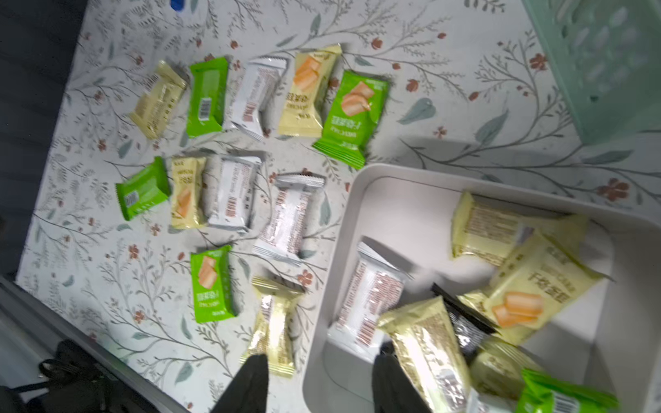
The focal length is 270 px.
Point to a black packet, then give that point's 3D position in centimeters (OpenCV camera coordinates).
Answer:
[463,325], at (9.9, 8.3, 20.6)

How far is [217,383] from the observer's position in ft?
0.96

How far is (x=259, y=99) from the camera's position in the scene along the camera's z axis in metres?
0.29

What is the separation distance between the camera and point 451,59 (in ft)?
0.83

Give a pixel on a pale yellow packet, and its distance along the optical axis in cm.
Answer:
(157, 99), 34.6 cm

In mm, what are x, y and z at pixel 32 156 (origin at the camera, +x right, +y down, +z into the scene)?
(-488, -75, 435)

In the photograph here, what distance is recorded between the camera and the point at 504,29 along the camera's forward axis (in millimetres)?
242

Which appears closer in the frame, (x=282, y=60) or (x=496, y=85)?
(x=496, y=85)

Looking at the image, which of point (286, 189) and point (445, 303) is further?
point (286, 189)

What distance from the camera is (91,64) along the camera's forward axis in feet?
1.41

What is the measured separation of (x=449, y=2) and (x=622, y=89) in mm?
159

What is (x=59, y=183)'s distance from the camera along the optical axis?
425 millimetres

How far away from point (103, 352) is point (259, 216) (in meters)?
0.28

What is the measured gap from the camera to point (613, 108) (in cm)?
17.6

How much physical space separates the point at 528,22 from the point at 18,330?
75.4 cm

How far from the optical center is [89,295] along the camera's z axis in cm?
37.4

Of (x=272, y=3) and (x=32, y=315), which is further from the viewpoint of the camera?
(x=32, y=315)

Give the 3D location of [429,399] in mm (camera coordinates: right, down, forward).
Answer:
(74, 134, 204)

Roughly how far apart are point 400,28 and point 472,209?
179 mm
